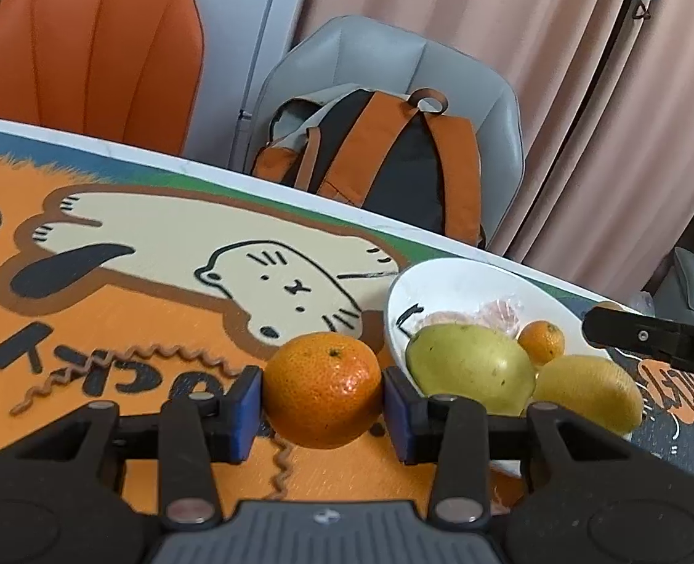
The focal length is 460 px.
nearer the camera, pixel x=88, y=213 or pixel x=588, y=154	pixel x=88, y=213
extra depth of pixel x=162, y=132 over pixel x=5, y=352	63.0 centimetres
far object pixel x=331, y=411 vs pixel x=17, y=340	pixel x=17, y=340
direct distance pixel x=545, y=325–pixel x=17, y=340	36.4 centimetres
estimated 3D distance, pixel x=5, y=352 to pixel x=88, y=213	15.0 centimetres
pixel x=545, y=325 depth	33.3 centimetres
